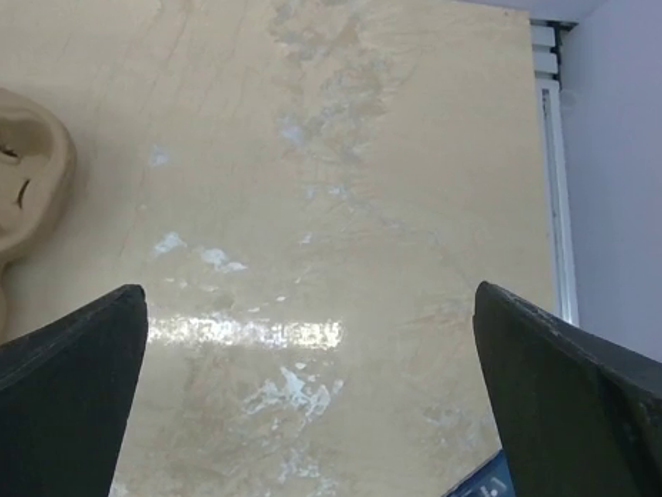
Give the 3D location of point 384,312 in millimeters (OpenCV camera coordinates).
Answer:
(43, 51, 454)

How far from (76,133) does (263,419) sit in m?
0.26

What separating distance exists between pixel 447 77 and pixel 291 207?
0.634 feet

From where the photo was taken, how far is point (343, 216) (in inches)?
18.17

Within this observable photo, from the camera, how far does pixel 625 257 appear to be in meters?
0.49

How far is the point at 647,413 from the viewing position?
7.4 centimetres

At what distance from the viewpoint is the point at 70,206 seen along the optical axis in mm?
414

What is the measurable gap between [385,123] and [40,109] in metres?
0.27

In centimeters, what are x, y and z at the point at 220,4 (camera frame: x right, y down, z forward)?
(-9.5, -21.0, 47.3)

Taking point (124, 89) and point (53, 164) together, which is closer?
point (53, 164)

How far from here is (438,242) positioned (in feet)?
1.56

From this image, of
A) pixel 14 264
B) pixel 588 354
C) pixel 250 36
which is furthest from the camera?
pixel 250 36

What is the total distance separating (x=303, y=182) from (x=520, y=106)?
22.3 centimetres

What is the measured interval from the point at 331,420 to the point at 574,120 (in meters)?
0.38

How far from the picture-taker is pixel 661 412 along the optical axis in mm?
71

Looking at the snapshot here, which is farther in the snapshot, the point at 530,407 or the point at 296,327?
the point at 296,327

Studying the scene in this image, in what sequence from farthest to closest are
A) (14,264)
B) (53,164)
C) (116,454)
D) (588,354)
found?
(14,264), (53,164), (116,454), (588,354)

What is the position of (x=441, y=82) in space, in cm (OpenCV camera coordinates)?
(10.0, -15.1, 50.7)

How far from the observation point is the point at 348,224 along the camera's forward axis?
18.16 inches

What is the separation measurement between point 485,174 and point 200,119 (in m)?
0.25

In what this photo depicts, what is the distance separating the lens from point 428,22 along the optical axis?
1.696 ft

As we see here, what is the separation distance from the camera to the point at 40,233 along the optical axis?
0.35 meters

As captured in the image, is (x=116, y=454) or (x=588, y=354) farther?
(x=116, y=454)
